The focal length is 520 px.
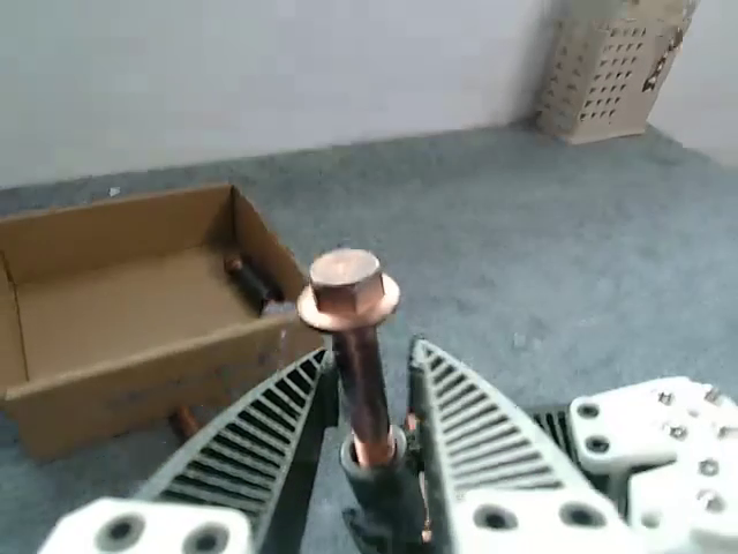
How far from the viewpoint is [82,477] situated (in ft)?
0.82

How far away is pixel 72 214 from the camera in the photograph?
32.8cm

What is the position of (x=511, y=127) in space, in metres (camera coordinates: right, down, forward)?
(0.176, -0.186, 0.643)

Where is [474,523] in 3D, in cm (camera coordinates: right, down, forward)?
(1.5, 3.5, 7.4)

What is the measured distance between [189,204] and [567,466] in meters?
0.33

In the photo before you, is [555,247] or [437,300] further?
[555,247]

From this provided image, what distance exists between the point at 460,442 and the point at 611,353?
29.9 centimetres

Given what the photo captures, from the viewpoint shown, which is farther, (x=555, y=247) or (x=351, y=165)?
(x=351, y=165)

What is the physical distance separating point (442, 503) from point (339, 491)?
19.1 centimetres

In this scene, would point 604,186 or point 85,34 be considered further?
point 604,186

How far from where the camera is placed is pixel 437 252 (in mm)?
423

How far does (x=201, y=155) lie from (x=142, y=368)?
0.993 feet

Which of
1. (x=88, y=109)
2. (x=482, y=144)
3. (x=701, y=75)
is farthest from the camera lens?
(x=701, y=75)

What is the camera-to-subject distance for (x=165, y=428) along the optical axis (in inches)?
10.76

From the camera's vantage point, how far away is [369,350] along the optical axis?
108mm

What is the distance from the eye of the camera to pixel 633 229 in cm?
48.1

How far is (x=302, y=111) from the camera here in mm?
514

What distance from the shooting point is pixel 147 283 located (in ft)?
1.17

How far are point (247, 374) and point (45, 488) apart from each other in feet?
0.34

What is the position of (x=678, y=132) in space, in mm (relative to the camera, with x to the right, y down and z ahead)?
(494, -233, 833)

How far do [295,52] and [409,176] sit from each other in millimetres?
156

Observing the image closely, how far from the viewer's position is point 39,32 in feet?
1.23

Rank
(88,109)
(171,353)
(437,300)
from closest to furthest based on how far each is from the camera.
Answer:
(171,353), (437,300), (88,109)
